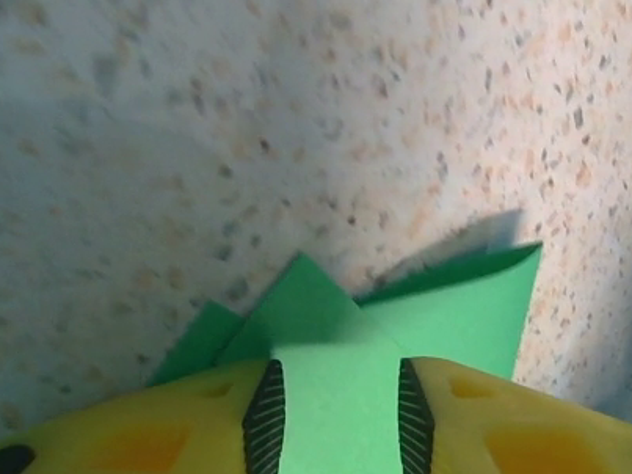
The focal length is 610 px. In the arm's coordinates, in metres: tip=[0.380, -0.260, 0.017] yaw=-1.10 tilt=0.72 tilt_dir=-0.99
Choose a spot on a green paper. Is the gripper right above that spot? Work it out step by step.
Green paper: at (341, 466)
Spot straight below the gripper: (311, 361)
Gap right in the image ~ 0.007 m
Gap up in the image ~ -0.029 m
Image right, in the arm's axes = (cos(yaw), sin(yaw)) = (cos(-1.10), sin(-1.10)) = (0.454, -0.891)
Image up, in the arm's axes = (-sin(yaw), cos(yaw)) = (0.891, 0.454)
Move = gap right * image right + gap up * image up = 0.007 * (0.454, -0.891) + (-0.029) * (0.891, 0.454) = (-0.023, -0.019) m
Goal = tip + move = (0.380, -0.260) + (-0.023, -0.019) = (0.357, -0.279) m
Length of the move = sqrt((-0.023)**2 + (-0.019)**2) = 0.030 m
Lined up (within 0.02 m)? 0.030 >= 0.02, so no
